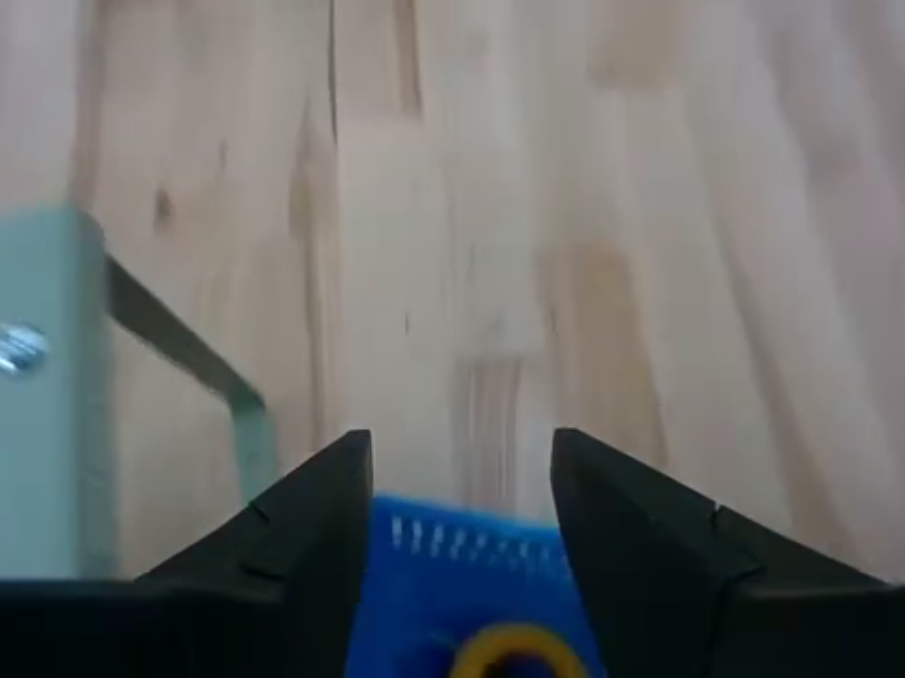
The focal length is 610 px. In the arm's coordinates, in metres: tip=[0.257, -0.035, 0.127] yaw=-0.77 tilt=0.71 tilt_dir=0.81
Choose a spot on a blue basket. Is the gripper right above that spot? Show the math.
Blue basket: pixel (466, 573)
Where the gripper would land: (445, 506)
Gap right in the picture ≈ 0.009 m
Gap up in the picture ≈ -0.021 m
Picture right, in the arm's axes = (cos(yaw), sin(yaw)) = (cos(-0.77), sin(-0.77)) = (0.718, -0.696)
Picture up, in the arm's axes = (-sin(yaw), cos(yaw)) = (0.696, 0.718)
Move = gap right · picture right + gap up · picture up = 0.009 · (0.718, -0.696) + (-0.021) · (0.696, 0.718) = (-0.008, -0.021) m
New position = tip + move = (0.257, -0.035) + (-0.008, -0.021) = (0.249, -0.056) m
Distance to move = √((-0.008)² + (-0.021)²) = 0.022 m
Lined up (within 0.02 m)? 0.022 ≥ 0.02, so no
